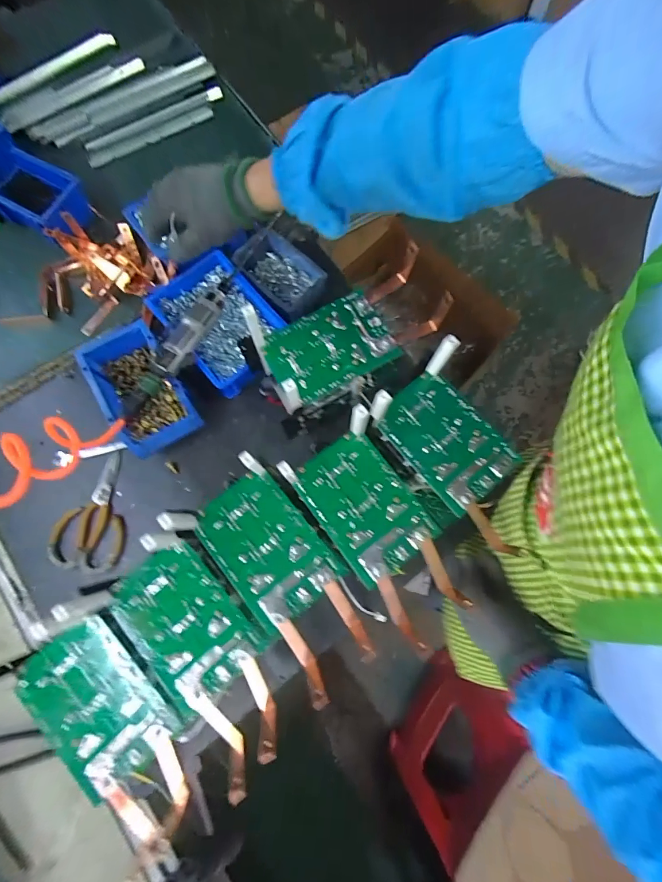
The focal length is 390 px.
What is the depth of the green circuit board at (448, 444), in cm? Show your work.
Endpoints: (422, 373), (517, 556)
Actual span ≈ 24.5 cm
Span in pixels = √((517 - 422)² + (556 - 373)²) = 206 px
Depth = focal length × actual span / span in pixels = 390 × 24.5 / 206 = 46.4 cm
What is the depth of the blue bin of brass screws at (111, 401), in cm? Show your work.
Endpoints: (104, 334), (167, 447)
Actual span ≈ 19.8 cm
Span in pixels = √((167 - 104)² + (447 - 334)²) = 129 px
Depth = focal length × actual span / span in pixels = 390 × 19.8 / 129 = 59.9 cm
